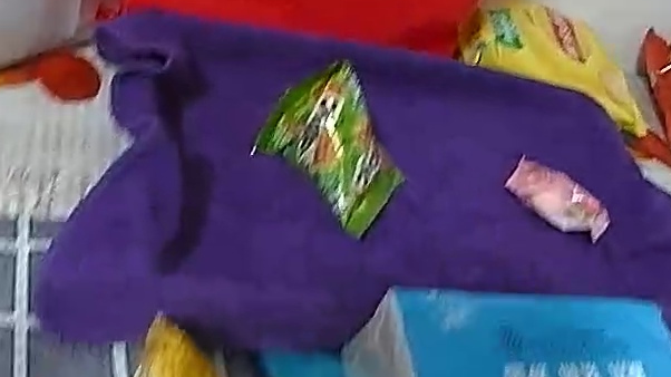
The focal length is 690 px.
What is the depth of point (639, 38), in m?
0.591
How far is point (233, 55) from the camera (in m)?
0.420
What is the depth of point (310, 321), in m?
0.288
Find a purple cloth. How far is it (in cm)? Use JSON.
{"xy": [202, 232], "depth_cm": 33.3}
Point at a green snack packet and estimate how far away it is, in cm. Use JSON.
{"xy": [320, 126], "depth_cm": 34.8}
